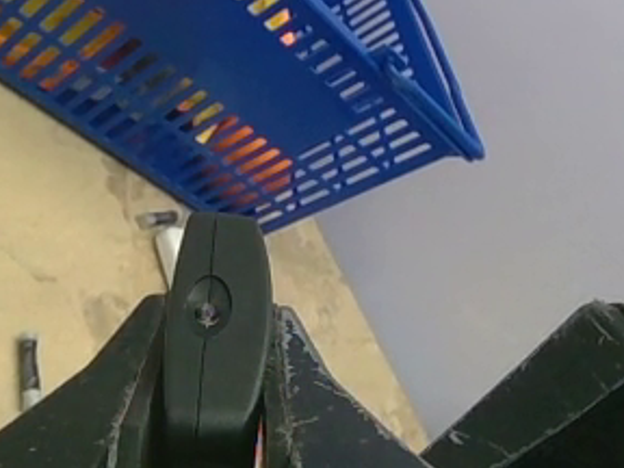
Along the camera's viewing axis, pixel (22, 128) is 53cm out.
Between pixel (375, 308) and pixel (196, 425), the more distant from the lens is pixel (375, 308).
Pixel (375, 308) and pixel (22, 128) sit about 44cm from each other.
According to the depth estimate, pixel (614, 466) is 21cm from the camera.
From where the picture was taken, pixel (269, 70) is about 55cm away.
